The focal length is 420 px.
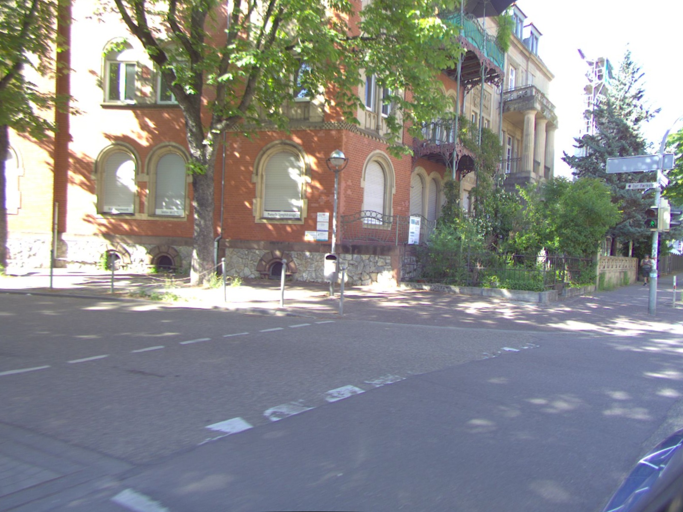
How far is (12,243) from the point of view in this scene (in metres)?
15.0

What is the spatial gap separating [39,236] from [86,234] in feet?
5.49

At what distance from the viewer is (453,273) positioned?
587 inches

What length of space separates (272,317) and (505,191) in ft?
49.6

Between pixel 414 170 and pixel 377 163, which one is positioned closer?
pixel 377 163

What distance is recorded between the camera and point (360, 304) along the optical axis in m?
10.3

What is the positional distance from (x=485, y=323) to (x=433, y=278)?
5464 millimetres

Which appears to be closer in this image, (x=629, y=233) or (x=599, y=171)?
(x=629, y=233)

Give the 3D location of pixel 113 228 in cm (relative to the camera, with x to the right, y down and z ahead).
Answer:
(-862, -99, 1545)

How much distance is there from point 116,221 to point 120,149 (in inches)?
104

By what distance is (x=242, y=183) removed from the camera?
1490 cm

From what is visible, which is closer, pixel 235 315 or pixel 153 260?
pixel 235 315

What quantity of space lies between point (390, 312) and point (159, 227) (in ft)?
33.2

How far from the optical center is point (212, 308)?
8.87 m

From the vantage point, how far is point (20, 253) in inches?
591

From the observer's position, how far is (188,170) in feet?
37.1

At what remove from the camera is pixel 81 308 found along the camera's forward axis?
8.01 meters

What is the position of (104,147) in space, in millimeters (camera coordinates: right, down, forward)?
(-8955, -3926, 15393)

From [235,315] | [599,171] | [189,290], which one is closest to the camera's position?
[235,315]

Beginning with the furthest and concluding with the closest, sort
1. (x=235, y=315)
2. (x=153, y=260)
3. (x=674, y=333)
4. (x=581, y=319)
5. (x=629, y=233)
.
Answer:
(x=629, y=233), (x=153, y=260), (x=581, y=319), (x=674, y=333), (x=235, y=315)

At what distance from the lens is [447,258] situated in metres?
13.8

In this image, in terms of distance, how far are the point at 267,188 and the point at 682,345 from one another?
38.8 feet

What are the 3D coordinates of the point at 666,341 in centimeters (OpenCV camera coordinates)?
(568, 145, 786)
